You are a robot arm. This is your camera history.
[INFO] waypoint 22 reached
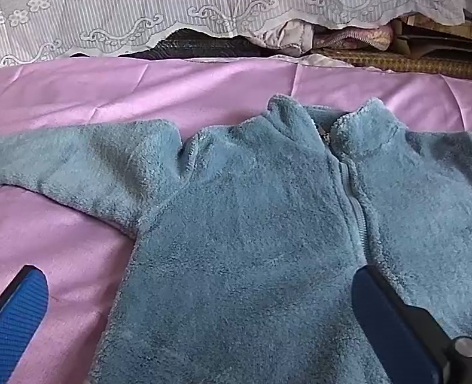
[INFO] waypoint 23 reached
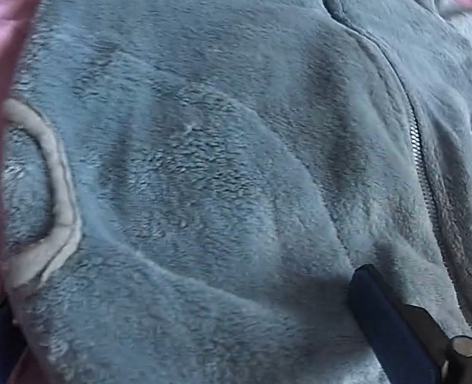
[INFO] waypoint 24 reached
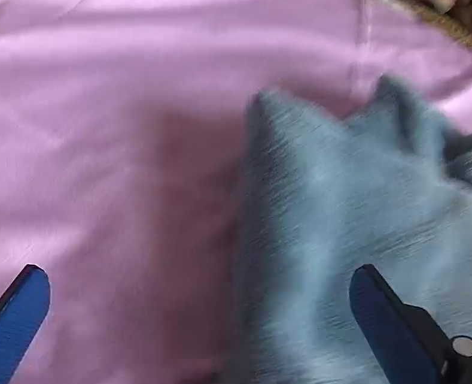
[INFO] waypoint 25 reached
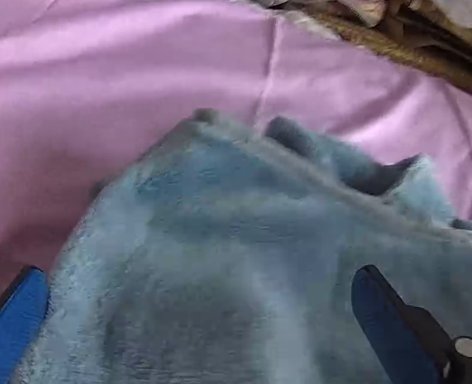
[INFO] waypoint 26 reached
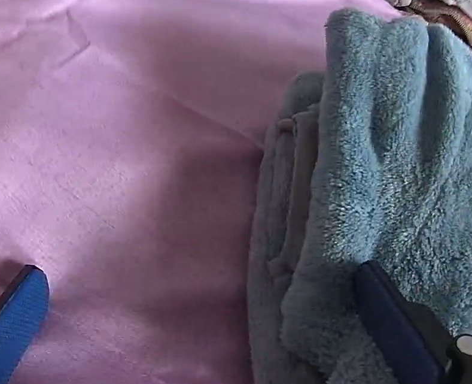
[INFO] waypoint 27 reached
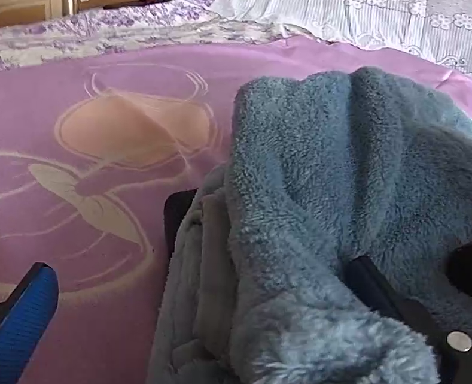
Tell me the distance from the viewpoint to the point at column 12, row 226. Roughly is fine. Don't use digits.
Eight inches.

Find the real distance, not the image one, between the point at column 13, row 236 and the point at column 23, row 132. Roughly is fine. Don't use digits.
Five inches.

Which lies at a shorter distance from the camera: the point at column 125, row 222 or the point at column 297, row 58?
The point at column 125, row 222.

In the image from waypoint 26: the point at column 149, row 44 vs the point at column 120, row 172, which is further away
The point at column 149, row 44.

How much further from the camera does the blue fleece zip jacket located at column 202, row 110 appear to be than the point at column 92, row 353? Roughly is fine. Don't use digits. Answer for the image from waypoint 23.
Two inches.

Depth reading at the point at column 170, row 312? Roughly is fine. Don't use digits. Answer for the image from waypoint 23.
Four inches.

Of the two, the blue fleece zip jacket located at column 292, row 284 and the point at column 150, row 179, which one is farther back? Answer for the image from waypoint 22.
The point at column 150, row 179.

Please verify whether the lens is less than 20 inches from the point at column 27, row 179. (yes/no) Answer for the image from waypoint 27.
Yes.

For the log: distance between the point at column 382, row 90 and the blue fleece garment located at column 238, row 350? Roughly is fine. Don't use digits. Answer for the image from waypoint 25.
Thirteen inches.

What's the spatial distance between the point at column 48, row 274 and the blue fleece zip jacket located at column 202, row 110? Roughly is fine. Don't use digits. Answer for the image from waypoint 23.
Three inches.

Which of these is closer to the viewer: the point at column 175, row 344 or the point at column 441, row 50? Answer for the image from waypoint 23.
The point at column 175, row 344.

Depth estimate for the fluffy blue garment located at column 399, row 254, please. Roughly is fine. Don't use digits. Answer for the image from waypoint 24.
Six inches.

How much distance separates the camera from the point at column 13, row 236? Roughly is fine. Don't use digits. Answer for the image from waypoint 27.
Eight inches.

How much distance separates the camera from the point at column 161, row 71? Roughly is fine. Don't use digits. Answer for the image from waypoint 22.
Twenty-two inches.

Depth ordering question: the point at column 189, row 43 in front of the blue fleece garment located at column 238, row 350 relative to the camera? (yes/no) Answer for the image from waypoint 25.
No.

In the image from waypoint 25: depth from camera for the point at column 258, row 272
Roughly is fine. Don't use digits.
Six inches.

